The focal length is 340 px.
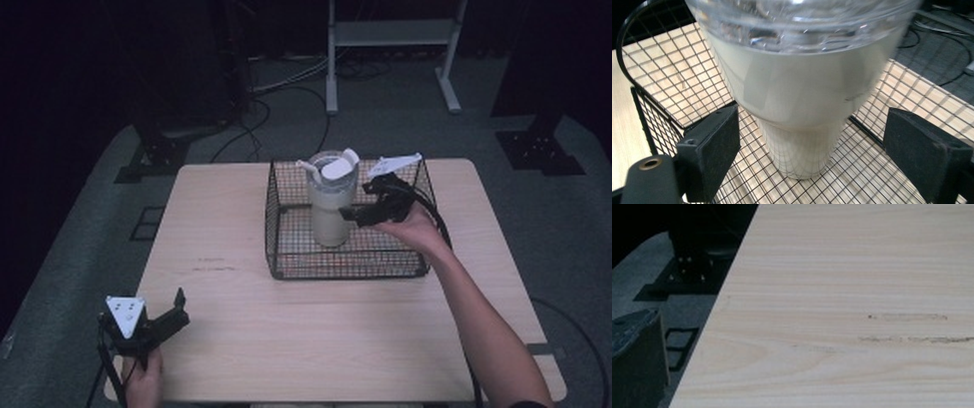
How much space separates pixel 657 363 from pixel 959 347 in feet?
0.662

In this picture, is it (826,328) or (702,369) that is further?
(826,328)

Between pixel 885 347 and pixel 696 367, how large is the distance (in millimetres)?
126

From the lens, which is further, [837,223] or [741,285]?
[837,223]

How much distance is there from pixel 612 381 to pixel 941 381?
0.187 m

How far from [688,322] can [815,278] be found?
1140mm

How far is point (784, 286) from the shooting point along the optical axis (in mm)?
297

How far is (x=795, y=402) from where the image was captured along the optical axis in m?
0.200

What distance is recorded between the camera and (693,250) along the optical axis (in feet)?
4.754

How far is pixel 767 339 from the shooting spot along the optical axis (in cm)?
24.5

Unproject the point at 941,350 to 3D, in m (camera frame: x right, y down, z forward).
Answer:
(0.098, 0.030, 0.223)

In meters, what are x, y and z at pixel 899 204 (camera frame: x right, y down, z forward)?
(0.138, -0.132, 0.435)

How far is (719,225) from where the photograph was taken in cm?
166.4

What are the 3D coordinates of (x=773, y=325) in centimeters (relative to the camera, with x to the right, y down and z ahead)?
(-1.5, 1.5, 25.7)

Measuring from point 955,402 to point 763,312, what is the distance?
0.484 ft

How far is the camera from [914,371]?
0.693 feet

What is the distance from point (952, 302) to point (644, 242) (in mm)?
1978

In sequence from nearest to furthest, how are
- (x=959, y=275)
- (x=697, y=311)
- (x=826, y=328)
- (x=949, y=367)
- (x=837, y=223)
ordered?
(x=949, y=367) < (x=826, y=328) < (x=959, y=275) < (x=837, y=223) < (x=697, y=311)

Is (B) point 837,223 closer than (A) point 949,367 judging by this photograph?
No

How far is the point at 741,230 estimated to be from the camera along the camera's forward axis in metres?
1.639

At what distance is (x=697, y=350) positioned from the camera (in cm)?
24.0

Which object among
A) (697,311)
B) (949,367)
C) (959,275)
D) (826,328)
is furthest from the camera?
(697,311)

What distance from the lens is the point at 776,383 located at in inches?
8.35
